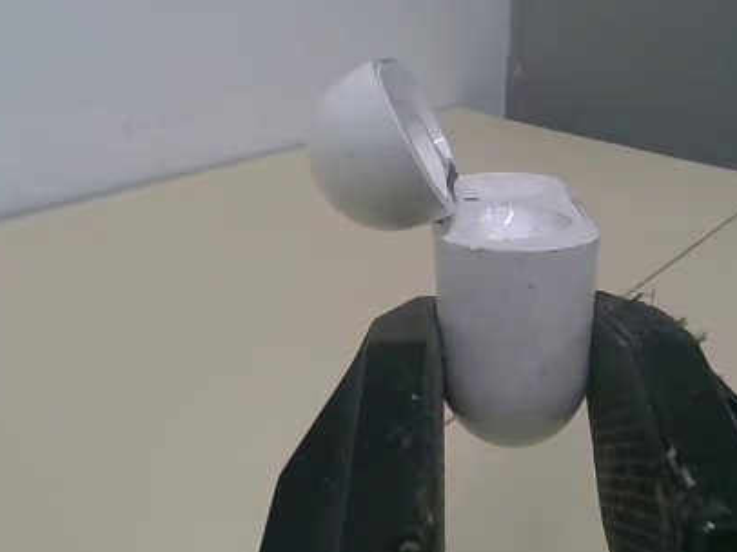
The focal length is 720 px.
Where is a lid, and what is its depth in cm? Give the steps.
Position in the image: (376, 146)
Opposite edges: (352, 74), (403, 227)
Span in the image = √((403 - 352)² + (227 - 74)²) = 161 px
Real span ≈ 1.8 cm
Depth = focal length · real span / span in the image = 720 · 1.8 / 161 = 8.0 cm
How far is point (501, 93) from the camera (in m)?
0.988
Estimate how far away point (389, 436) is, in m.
0.067
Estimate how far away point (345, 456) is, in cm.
6.6
